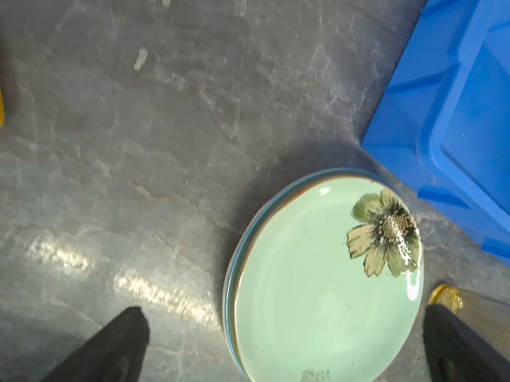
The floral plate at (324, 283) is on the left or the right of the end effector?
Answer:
right
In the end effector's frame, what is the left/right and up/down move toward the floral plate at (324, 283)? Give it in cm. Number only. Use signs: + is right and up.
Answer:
[4.7, -13.2]
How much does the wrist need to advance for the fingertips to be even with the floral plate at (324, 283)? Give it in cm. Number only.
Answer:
13.4
